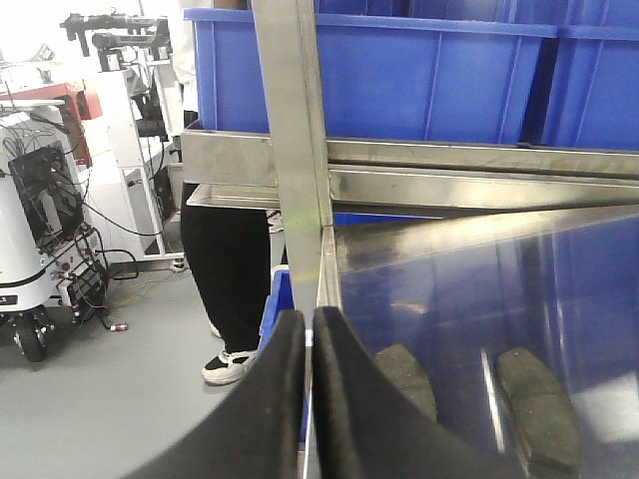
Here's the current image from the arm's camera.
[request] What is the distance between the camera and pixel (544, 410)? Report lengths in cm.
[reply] approximately 31.8 centimetres
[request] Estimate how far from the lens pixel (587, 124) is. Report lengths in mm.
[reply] approximately 662 millimetres
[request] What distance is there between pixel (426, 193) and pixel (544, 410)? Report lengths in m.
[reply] approximately 0.343 metres
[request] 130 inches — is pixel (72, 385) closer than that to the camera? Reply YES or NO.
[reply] YES
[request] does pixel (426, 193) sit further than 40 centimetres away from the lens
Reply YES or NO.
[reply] YES
